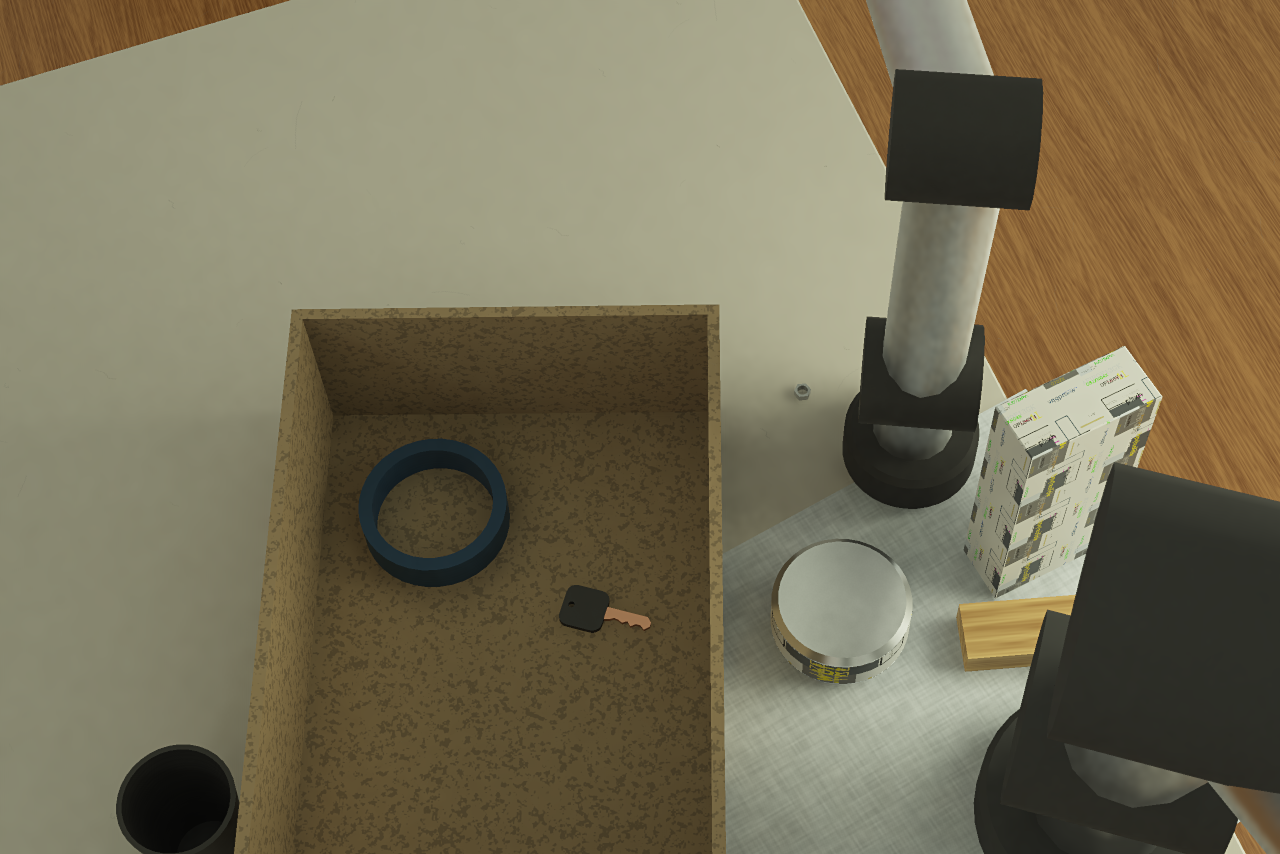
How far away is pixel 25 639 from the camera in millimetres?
1321

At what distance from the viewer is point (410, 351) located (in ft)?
4.329

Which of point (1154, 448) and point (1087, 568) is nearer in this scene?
point (1087, 568)

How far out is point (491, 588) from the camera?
1324mm

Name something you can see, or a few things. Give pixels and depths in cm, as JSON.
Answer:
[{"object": "key", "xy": [594, 611], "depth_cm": 131.0}, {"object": "cup", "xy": [179, 803], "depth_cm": 122.6}]

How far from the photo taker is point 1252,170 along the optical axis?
247.3 centimetres

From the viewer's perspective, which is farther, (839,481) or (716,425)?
(839,481)

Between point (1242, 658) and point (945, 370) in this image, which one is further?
point (945, 370)

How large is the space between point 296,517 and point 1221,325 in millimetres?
1408

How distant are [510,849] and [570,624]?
0.145m

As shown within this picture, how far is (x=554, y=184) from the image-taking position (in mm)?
1480

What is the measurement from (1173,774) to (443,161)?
0.772 metres

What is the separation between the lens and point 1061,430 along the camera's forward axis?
116.3cm

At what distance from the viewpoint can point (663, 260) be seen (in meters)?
1.445

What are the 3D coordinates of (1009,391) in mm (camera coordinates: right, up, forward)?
(407, 39, 2338)

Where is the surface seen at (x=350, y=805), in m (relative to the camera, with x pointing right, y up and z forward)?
(-0.171, -0.224, 1.257)

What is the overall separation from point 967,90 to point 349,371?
491 millimetres

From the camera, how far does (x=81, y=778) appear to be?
50.18 inches
